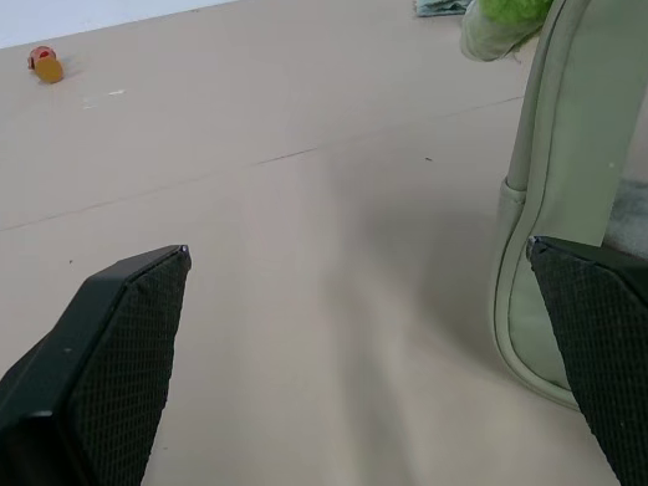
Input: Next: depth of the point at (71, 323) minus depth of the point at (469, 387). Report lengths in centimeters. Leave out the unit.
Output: -10.9
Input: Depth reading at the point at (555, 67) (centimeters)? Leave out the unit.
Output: 11.5
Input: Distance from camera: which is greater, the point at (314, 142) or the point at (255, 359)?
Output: point at (314, 142)
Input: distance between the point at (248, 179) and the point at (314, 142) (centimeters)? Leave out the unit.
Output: 5.3
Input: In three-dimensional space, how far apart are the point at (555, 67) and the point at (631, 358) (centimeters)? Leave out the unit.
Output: 7.5
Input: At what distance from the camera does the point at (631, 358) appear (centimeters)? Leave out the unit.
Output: 7.0
